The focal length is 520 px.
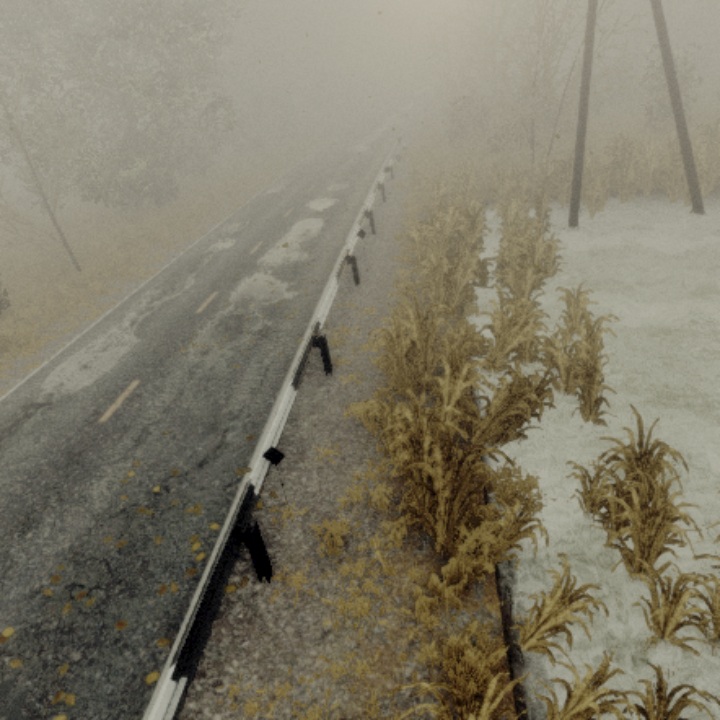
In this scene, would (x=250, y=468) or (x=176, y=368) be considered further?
(x=176, y=368)

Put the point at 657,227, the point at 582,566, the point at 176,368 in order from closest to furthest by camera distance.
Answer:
the point at 582,566 → the point at 176,368 → the point at 657,227

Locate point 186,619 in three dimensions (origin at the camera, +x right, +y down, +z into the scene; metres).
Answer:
(-2.13, 3.13, 6.48)

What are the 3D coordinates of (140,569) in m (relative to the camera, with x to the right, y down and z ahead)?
(-3.00, 2.82, 7.16)

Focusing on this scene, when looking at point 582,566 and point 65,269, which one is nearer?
point 582,566

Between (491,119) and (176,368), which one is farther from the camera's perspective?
(491,119)

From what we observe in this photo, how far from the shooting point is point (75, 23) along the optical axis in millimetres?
23305

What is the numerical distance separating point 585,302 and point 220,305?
9.64 m

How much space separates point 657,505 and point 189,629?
208 inches

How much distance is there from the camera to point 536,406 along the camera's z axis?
329 inches

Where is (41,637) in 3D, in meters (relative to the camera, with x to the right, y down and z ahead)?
(-3.90, 3.36, 6.42)

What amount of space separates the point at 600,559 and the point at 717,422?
3747 mm

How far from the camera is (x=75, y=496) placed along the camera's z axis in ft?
28.1

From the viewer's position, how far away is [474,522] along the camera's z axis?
288 inches

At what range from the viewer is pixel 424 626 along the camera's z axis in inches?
242

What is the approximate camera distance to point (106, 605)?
22.1 feet

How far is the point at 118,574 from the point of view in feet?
23.4

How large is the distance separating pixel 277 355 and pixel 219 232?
44.2 feet

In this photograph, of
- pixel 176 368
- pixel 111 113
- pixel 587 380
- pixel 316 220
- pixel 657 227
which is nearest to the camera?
pixel 587 380

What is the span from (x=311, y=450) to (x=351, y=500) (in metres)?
1.45

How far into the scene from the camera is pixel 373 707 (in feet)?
17.0

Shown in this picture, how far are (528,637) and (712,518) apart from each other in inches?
138
